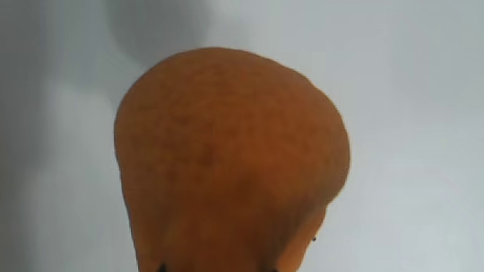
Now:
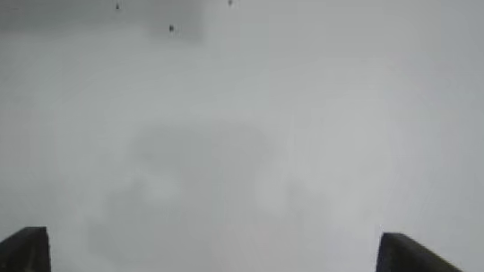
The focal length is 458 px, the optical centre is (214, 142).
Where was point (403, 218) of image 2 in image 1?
out of view
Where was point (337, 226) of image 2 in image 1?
out of view
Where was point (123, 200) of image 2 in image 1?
out of view
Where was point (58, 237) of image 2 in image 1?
out of view
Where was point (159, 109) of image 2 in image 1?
out of view
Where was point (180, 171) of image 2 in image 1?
out of view
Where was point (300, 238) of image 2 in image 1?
out of view
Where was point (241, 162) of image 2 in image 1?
out of view
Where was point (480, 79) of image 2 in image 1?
out of view
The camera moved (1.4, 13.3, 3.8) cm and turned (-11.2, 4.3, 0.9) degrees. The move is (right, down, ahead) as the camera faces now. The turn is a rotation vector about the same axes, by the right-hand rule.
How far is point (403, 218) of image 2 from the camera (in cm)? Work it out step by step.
In image 1: out of view, so can't triangulate
Depth ≈ 29.5 cm
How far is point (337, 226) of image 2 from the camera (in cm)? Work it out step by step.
In image 1: out of view, so can't triangulate
Depth ≈ 30.1 cm
